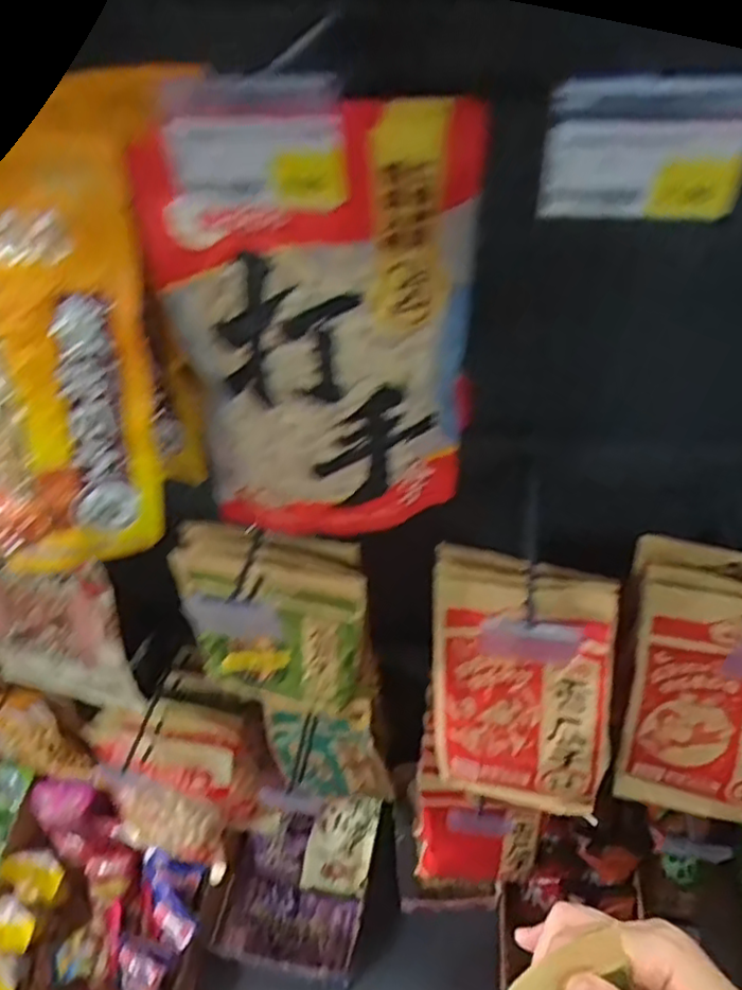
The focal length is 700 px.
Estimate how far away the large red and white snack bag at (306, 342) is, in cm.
37.6
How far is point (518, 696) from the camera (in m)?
0.525
